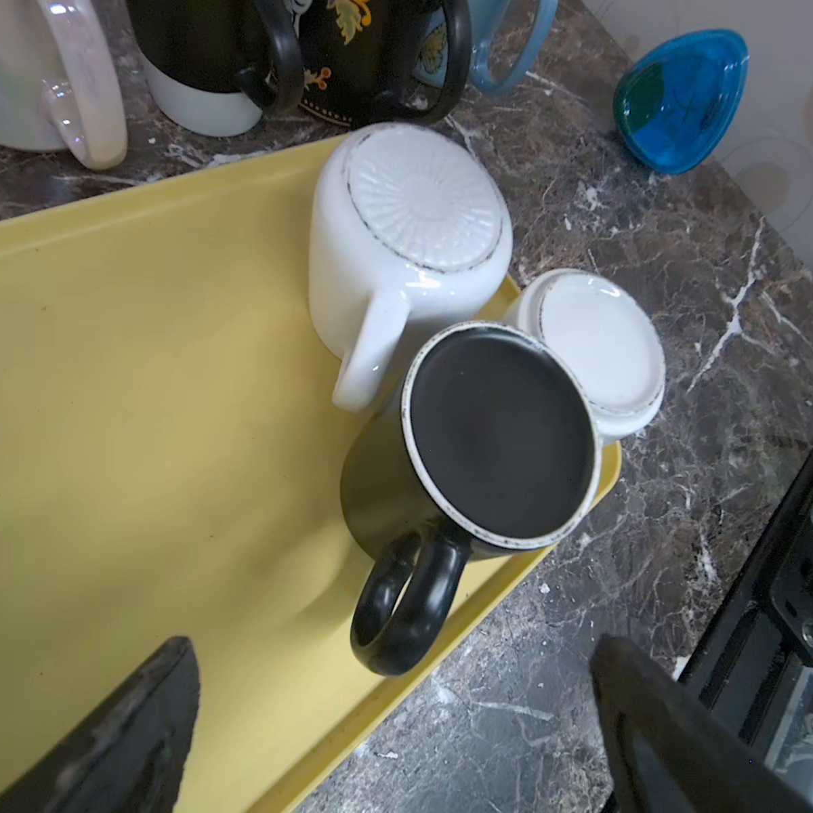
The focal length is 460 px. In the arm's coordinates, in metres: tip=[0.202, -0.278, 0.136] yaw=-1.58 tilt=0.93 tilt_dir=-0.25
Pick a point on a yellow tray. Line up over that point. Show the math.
Yellow tray: at (53, 438)
Where the gripper would land: (307, 648)
Error right in the image ≈ -0.118 m
Error up in the image ≈ 0.078 m
Image right, in the arm's axes = (cos(yaw), sin(yaw)) = (cos(-1.58), sin(-1.58)) = (-0.009, -1.000)
Image up, in the arm's axes = (-sin(yaw), cos(yaw)) = (1.000, -0.009)
Move = error right × image right + error up × image up = -0.118 × (-0.009, -1.000) + 0.078 × (1.000, -0.009) = (0.079, 0.117) m
Target = tip + move = (0.202, -0.278) + (0.079, 0.117) = (0.281, -0.161) m
Length of the move = √(0.079² + 0.117²) = 0.141 m
Lined up before the move (within 0.02 m)? 0.141 ≥ 0.02, so no
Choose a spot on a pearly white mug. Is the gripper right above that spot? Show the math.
Pearly white mug: at (410, 232)
Where the gripper would land: (307, 648)
Error right in the image ≈ 0.018 m
Error up in the image ≈ 0.147 m
Image right, in the arm's axes = (cos(yaw), sin(yaw)) = (cos(-1.58), sin(-1.58)) = (-0.009, -1.000)
Image up, in the arm's axes = (-sin(yaw), cos(yaw)) = (1.000, -0.009)
Move = error right × image right + error up × image up = 0.018 × (-0.009, -1.000) + 0.147 × (1.000, -0.009) = (0.147, -0.019) m
Target = tip + move = (0.202, -0.278) + (0.147, -0.019) = (0.349, -0.297) m
Length of the move = √(0.147² + (-0.019)²) = 0.148 m
Lined up (within 0.02 m)? 0.148 ≥ 0.02, so no
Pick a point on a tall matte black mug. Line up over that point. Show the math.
Tall matte black mug: at (221, 49)
Where the gripper would land: (307, 648)
Error right in the image ≈ -0.074 m
Error up in the image ≈ 0.261 m
Image right, in the arm's axes = (cos(yaw), sin(yaw)) = (cos(-1.58), sin(-1.58)) = (-0.009, -1.000)
Image up, in the arm's axes = (-sin(yaw), cos(yaw)) = (1.000, -0.009)
Move = error right × image right + error up × image up = -0.074 × (-0.009, -1.000) + 0.261 × (1.000, -0.009) = (0.262, 0.072) m
Target = tip + move = (0.202, -0.278) + (0.262, 0.072) = (0.464, -0.206) m
Length of the move = √(0.262² + 0.072²) = 0.272 m
Lined up before the move (within 0.02 m)? 0.272 ≥ 0.02, so no
